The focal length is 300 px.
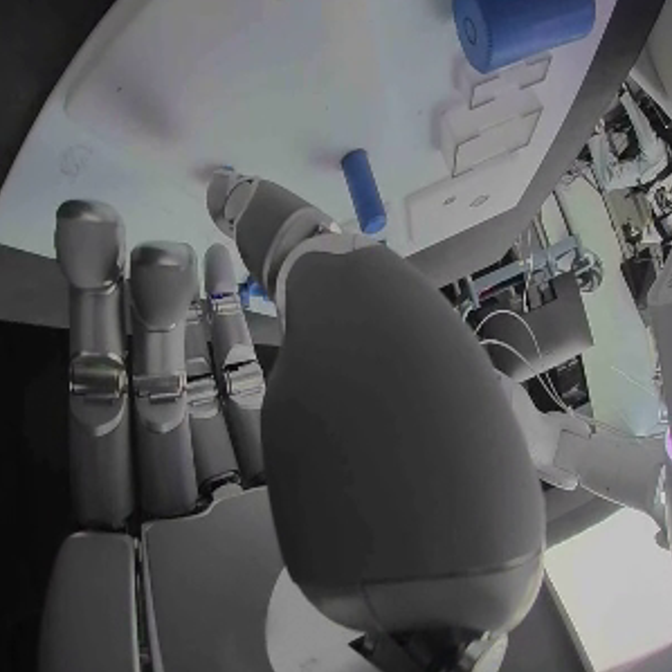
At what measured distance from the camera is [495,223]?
422 mm

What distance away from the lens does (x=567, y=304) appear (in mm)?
1316

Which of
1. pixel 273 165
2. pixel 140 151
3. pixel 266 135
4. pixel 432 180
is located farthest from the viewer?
pixel 432 180

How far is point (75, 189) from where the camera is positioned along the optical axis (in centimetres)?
10.6

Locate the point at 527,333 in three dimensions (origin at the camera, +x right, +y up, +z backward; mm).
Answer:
(975, -5, -1391)

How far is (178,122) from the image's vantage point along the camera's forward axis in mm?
97

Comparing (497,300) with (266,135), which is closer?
(266,135)

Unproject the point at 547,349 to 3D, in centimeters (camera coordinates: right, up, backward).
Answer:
(105.6, -7.0, -132.5)

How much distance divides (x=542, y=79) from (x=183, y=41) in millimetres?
196

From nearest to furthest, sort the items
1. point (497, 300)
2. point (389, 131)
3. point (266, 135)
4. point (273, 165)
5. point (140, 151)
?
point (140, 151)
point (266, 135)
point (273, 165)
point (389, 131)
point (497, 300)

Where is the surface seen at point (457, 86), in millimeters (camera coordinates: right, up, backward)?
(75, 114, -146)

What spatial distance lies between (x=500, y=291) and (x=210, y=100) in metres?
1.722

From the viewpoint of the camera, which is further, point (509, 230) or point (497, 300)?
point (497, 300)

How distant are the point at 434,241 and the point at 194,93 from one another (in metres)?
0.346

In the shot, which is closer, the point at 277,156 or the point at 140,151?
the point at 140,151

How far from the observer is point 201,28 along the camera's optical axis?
68 millimetres

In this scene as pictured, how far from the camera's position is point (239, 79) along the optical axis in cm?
9.2

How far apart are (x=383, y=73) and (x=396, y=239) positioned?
8.08 inches

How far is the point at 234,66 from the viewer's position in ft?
0.284

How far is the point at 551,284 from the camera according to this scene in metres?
1.371

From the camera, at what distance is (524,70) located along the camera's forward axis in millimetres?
130

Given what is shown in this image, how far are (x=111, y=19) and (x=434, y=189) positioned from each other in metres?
0.248

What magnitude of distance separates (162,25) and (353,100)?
0.089m
